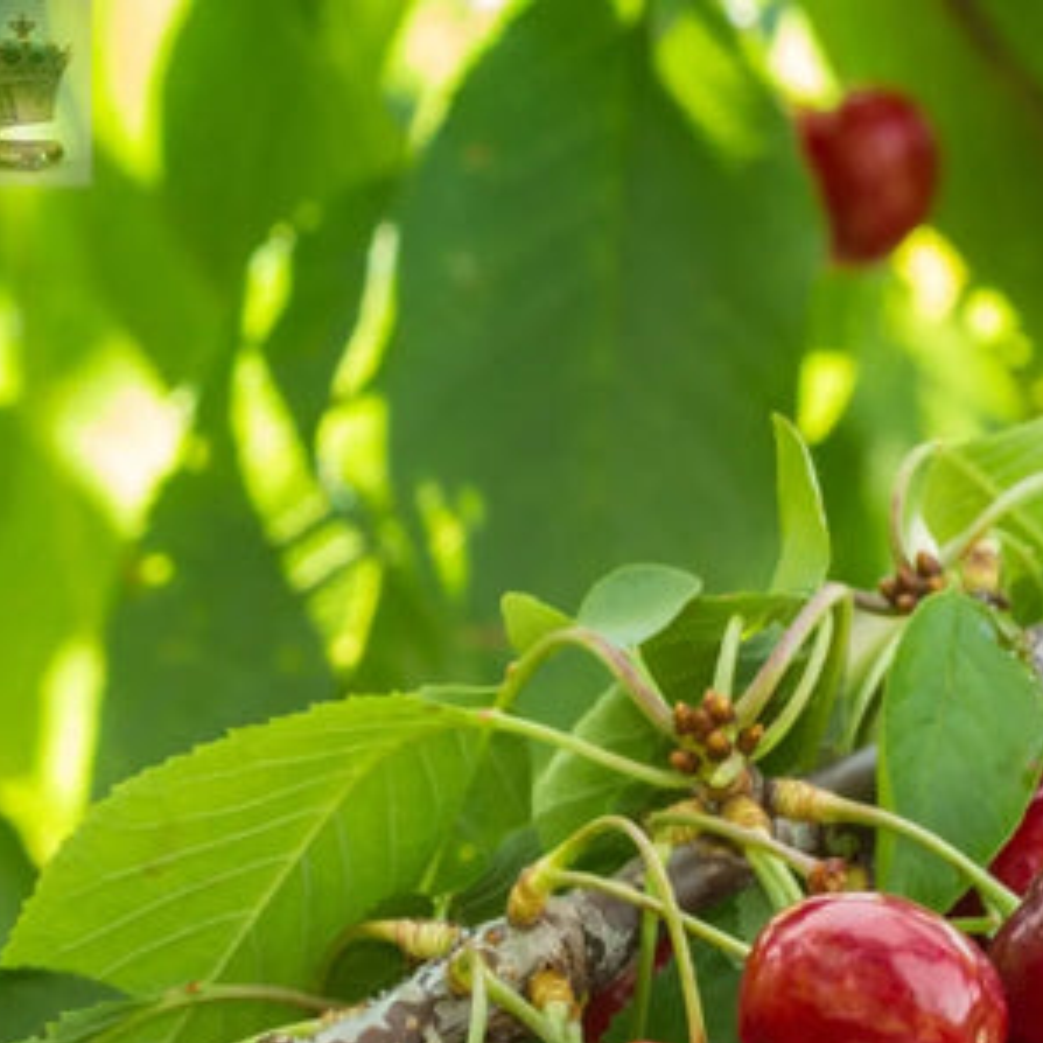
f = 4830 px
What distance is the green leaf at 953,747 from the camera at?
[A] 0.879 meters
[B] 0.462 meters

[B]

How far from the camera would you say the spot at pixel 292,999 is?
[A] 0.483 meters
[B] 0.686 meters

[A]

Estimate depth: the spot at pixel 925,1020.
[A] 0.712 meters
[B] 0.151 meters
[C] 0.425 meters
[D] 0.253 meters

[C]

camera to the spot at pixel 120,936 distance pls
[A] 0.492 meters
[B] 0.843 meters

[A]

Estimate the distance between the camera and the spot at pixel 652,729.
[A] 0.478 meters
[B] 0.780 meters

[A]

